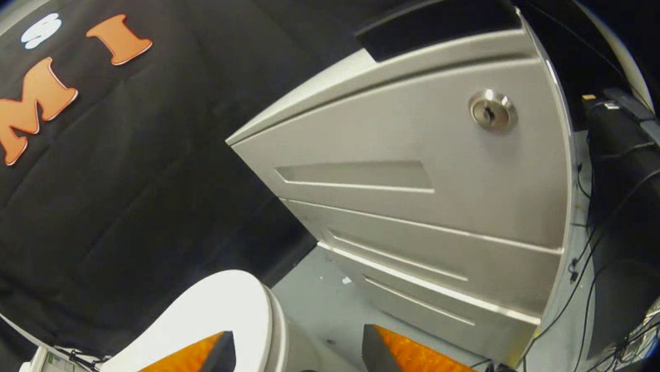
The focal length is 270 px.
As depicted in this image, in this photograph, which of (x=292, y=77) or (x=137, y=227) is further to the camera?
(x=292, y=77)

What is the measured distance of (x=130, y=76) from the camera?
587 millimetres

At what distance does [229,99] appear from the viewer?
77.4 cm

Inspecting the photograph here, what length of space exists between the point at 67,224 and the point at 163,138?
45.1 centimetres

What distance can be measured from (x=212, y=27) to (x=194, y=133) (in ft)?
1.490

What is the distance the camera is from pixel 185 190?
2.409 ft

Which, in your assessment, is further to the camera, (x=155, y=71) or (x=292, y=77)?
(x=292, y=77)

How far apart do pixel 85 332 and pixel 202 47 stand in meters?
1.282

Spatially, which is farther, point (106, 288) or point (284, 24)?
point (284, 24)

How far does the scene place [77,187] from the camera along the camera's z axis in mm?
532

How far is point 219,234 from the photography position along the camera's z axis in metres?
0.807

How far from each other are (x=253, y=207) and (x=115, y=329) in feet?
2.583

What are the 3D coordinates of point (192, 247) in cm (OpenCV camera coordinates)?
(-44.2, 21.9, 76.1)

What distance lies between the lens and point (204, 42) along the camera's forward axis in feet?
2.273

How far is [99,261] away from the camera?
582mm

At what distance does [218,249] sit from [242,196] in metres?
0.218

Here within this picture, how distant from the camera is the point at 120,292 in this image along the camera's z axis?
62.4cm

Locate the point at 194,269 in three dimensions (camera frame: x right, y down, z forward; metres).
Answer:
(-0.452, 0.310, 0.771)

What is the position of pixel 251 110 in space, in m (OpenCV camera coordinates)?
(-0.246, -0.290, 0.818)

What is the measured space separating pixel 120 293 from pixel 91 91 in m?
0.784

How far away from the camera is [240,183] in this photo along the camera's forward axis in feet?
2.721
